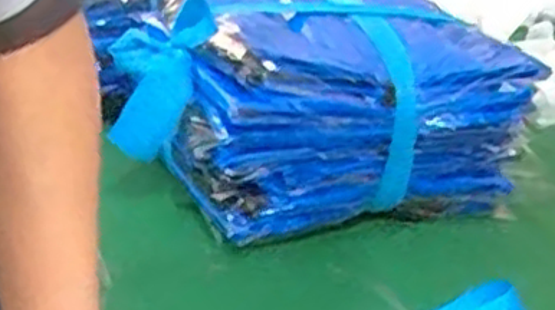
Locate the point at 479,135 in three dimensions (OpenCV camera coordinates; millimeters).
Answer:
(204, -20, 918)

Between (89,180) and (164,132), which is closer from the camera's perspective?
(89,180)

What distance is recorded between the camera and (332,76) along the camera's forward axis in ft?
2.687

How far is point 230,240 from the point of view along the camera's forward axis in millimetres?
854

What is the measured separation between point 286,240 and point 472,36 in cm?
29.8

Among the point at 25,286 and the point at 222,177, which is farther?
the point at 222,177

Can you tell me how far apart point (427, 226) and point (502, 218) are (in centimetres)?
10.7

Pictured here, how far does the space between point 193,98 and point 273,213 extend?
0.132 meters

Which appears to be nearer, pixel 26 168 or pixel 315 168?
pixel 26 168

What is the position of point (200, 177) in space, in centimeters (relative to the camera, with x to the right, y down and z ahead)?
(-7.4, 2.1, 85.4)

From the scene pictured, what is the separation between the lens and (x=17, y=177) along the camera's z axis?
0.414 meters

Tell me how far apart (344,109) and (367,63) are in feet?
0.160

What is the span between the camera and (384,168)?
0.892 meters

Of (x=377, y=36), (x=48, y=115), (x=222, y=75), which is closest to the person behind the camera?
(x=48, y=115)

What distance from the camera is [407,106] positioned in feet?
2.828

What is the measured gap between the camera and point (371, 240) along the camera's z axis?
92.3 cm

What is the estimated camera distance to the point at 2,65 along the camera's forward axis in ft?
1.319

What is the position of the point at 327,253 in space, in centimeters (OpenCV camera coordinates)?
(4.8, 9.5, 86.4)

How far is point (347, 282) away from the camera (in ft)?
2.755

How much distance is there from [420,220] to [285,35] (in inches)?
9.86

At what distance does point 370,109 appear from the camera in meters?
0.852

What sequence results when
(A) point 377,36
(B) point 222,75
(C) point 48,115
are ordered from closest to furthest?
(C) point 48,115, (B) point 222,75, (A) point 377,36

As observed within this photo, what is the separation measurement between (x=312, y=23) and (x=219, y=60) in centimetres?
13.4
